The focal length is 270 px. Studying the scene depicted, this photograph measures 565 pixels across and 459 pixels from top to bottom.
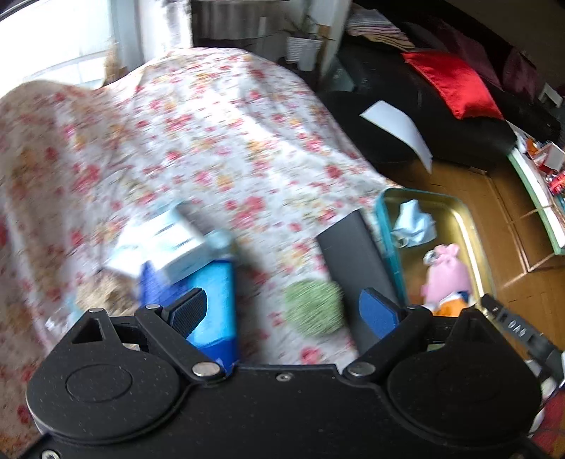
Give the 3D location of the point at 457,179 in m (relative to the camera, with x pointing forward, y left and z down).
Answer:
(1.063, -0.835, -0.249)

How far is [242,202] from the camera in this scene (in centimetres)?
34.7

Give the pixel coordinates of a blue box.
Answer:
[211,293]

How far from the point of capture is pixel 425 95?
792 millimetres

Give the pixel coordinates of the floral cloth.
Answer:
[198, 134]

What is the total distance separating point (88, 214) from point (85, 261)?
0.225 ft

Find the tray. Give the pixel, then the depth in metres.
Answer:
(469,219), 0.392 metres

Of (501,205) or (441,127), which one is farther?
(501,205)

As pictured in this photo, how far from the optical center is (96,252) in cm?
27.4

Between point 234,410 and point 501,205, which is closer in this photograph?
point 234,410

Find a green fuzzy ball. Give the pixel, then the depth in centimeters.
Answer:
(314, 311), 23.9 centimeters

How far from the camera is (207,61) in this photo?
48.4 centimetres

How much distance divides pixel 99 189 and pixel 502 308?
525 millimetres

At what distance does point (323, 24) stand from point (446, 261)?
102.3 cm

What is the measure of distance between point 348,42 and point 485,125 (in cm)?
70.8

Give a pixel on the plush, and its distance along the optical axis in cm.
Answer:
(446, 275), 30.6 cm

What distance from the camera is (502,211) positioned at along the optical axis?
102.7 cm

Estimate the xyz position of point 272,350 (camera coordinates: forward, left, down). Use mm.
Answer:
(257, 12, 125)

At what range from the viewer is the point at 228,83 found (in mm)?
447

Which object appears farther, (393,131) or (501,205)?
(501,205)

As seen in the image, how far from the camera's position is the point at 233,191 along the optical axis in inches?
13.95

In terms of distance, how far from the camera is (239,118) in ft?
1.388
